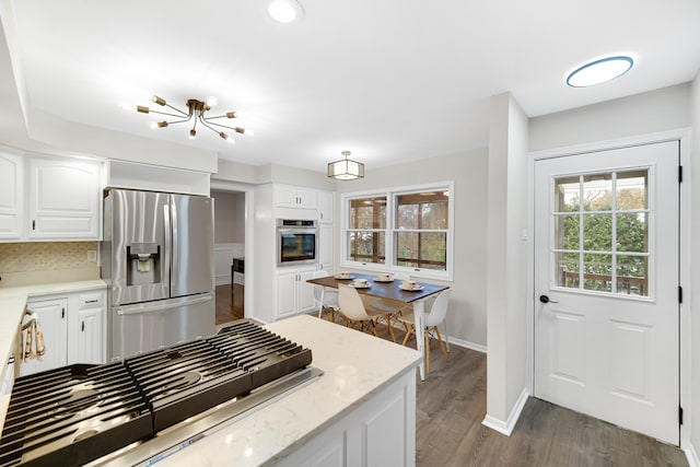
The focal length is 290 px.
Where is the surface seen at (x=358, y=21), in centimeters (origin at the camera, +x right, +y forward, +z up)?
(4, 139, 101)

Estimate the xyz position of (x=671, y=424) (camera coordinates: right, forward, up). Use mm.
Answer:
(2098, 1909, -1251)

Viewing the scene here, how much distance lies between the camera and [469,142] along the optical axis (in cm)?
328

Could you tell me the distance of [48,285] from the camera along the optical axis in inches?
106

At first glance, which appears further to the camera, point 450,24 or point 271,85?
point 271,85

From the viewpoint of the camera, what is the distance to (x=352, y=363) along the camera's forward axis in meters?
1.18

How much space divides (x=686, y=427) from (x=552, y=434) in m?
0.76

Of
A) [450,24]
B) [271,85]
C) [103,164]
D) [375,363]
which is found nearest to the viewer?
[375,363]

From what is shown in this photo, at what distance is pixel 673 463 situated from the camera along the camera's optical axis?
176cm

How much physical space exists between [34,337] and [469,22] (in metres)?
3.35

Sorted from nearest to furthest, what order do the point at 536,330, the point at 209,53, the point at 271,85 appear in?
the point at 209,53, the point at 271,85, the point at 536,330

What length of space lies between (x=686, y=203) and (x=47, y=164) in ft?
16.1

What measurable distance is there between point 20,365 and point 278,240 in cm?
270

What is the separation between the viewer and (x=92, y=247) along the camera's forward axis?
308 cm

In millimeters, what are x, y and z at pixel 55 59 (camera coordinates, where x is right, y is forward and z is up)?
(-1721, 1705, 1015)

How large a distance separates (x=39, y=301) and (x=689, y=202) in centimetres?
481

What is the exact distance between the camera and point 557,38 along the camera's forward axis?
148 cm

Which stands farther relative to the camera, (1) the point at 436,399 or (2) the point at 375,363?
(1) the point at 436,399

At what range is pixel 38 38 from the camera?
151 cm

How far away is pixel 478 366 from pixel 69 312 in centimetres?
389

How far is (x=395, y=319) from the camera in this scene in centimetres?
411

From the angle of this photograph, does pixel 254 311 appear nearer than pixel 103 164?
No

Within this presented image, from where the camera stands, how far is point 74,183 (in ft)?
8.97
